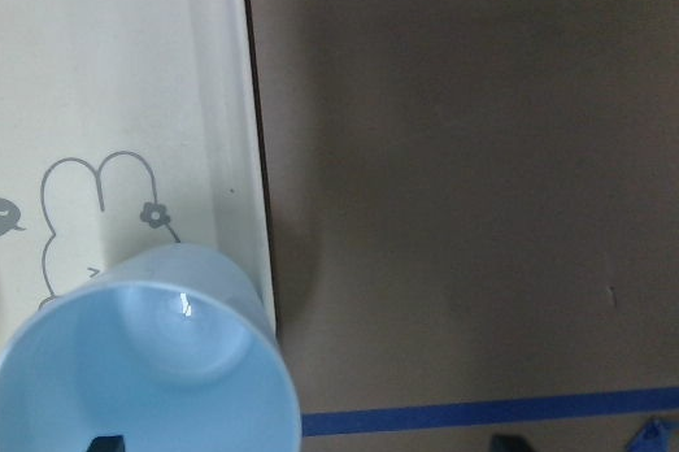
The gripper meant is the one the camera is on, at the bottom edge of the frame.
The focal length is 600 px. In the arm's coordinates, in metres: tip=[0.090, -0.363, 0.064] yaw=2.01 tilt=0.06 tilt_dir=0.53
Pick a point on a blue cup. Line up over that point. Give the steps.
Blue cup: at (157, 353)
Going straight down, the gripper lands at: (299, 347)
Error right in the image ~ -0.055 m
Error up in the image ~ -0.001 m
Image right, in the arm's axes = (cos(yaw), sin(yaw)) = (cos(2.01), sin(2.01)) = (-0.425, 0.905)
Image up, in the arm's axes = (-sin(yaw), cos(yaw)) = (-0.905, -0.425)
Move = error right * image right + error up * image up = -0.055 * (-0.425, 0.905) + (-0.001) * (-0.905, -0.425) = (0.024, -0.049) m
Goal = tip + move = (0.090, -0.363) + (0.024, -0.049) = (0.114, -0.412) m
Length of the move = sqrt(0.024**2 + (-0.049)**2) = 0.055 m
Lined up to begin with (within 0.02 m)? 0.055 >= 0.02, so no
